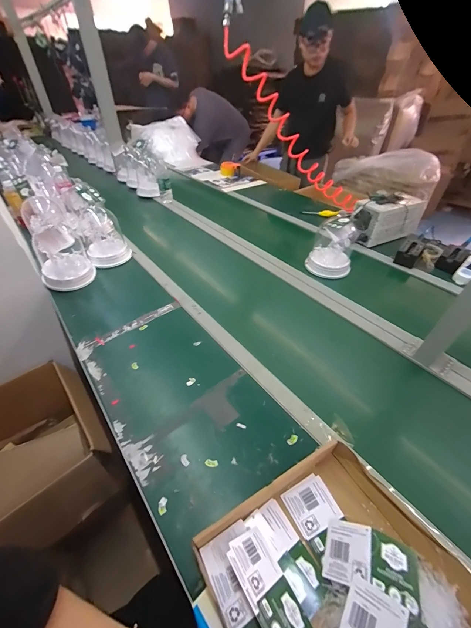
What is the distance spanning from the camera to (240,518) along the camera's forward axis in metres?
0.399

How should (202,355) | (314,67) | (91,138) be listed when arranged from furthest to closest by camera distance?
(91,138) → (314,67) → (202,355)

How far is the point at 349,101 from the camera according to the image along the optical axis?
1622mm

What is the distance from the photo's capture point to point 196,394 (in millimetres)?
580

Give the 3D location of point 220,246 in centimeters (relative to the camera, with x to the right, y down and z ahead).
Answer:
(-8.5, -39.2, 152.9)

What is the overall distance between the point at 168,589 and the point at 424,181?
1865 millimetres

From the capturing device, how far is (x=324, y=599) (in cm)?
34.8

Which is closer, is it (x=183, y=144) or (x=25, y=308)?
(x=25, y=308)

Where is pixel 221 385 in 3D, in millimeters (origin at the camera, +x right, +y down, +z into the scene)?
(-31, 161, 593)

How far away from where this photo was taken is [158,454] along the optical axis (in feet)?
1.603

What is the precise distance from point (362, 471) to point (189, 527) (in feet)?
0.954

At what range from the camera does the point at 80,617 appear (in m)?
0.266

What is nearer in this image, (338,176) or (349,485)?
(349,485)

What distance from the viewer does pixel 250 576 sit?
1.093ft

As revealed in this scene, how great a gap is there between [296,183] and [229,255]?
716mm

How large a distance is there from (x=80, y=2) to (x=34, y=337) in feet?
4.908

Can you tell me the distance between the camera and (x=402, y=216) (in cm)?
101.7

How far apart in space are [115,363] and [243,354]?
0.314 m

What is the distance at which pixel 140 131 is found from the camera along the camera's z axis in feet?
7.030

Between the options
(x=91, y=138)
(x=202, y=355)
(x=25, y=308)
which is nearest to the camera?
(x=202, y=355)

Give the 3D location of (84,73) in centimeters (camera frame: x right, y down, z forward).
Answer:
(-104.6, -165.9, 181.7)

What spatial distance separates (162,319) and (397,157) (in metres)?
1.591
